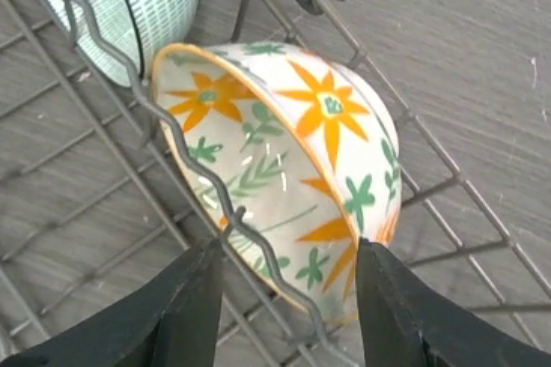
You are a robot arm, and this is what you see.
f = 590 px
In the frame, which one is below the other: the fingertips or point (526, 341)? point (526, 341)
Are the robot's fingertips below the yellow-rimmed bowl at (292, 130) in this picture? yes
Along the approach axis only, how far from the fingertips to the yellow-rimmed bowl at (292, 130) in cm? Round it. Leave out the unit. 4
